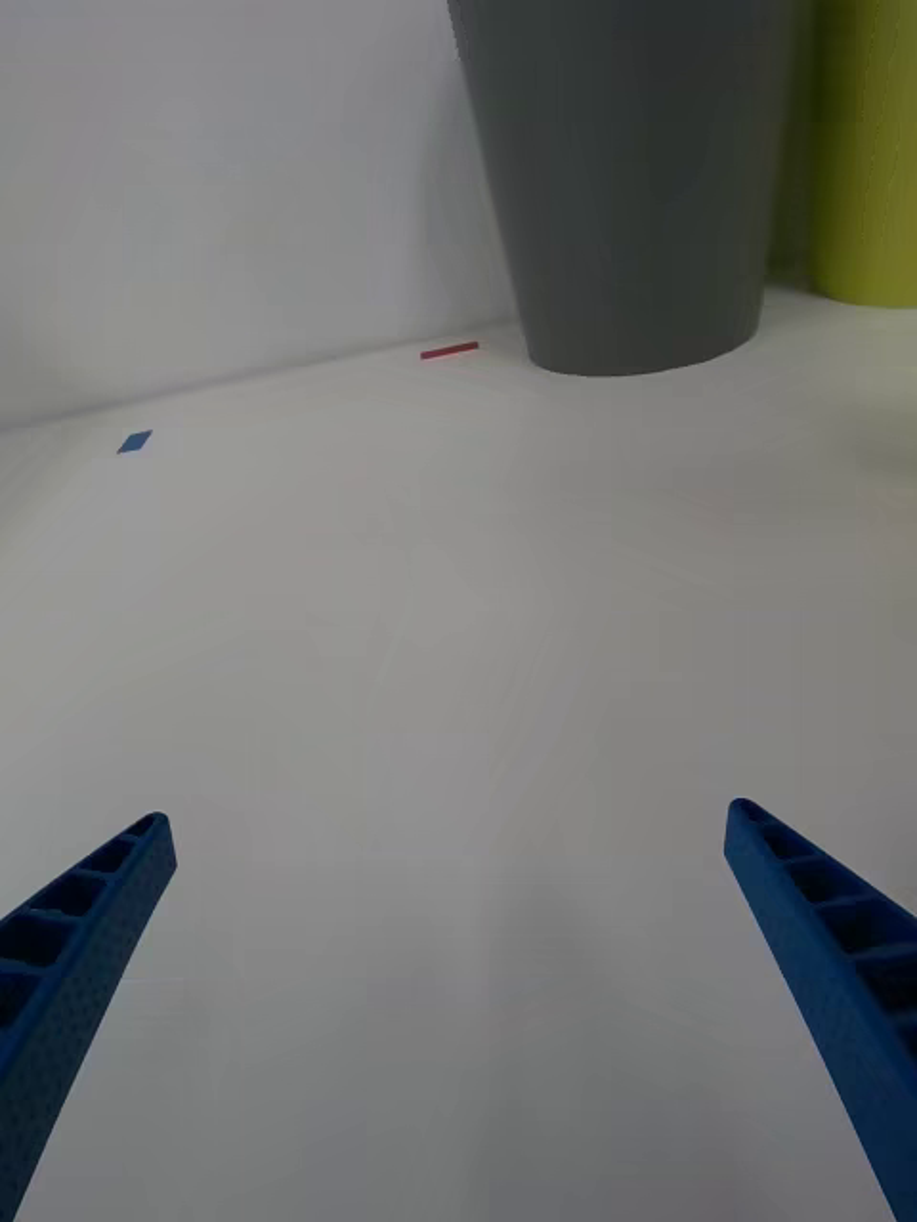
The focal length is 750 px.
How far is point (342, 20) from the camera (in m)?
0.50
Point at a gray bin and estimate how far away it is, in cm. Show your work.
Pixel: (631, 184)
Edge pixels: (491, 188), (772, 188)
Size in pixels = 772 - 491 = 281 px
Physical size: about 16.3 cm
Depth = focal length * physical size / size in pixels = 750 * 16.3 / 281 = 43.5 cm
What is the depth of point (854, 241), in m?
0.48
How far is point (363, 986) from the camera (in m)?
0.18
